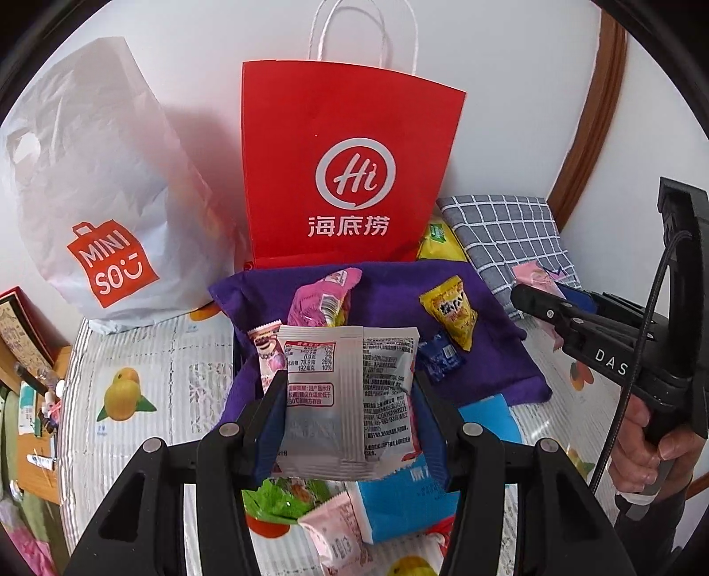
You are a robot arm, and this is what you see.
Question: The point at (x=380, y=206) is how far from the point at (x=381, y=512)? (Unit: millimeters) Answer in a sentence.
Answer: Between the point at (x=381, y=512) and the point at (x=380, y=206), the distance is 293 mm.

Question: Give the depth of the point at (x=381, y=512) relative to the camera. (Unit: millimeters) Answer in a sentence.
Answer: Along the camera's viewing axis, the point at (x=381, y=512) is 146 mm out.

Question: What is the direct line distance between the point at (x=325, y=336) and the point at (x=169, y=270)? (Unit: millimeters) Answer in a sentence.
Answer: A straight line from the point at (x=325, y=336) to the point at (x=169, y=270) would be 212 mm long.

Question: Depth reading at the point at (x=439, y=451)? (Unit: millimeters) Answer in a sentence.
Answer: The camera's distance to the point at (x=439, y=451) comes out to 69 mm.

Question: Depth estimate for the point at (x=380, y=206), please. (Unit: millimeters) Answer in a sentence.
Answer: The picture puts the point at (x=380, y=206) at a depth of 293 mm.

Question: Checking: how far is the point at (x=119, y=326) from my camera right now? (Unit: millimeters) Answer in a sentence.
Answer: The point at (x=119, y=326) lies at roughly 253 mm from the camera.

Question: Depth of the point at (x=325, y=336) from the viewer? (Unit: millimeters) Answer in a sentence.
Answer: In camera coordinates, the point at (x=325, y=336) has a depth of 112 mm.

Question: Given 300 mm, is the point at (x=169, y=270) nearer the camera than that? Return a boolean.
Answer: True

